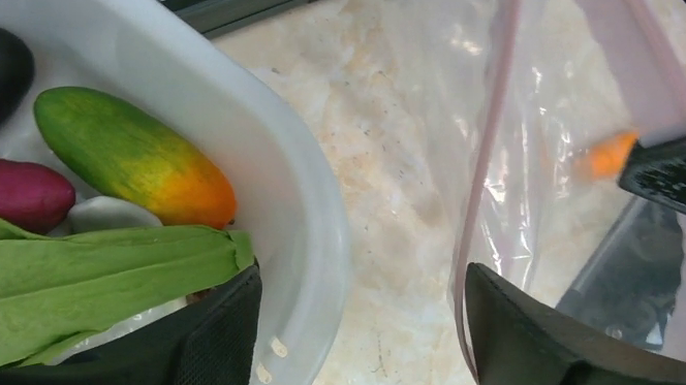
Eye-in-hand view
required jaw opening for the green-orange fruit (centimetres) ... 5.0
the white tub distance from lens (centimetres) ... 20.7
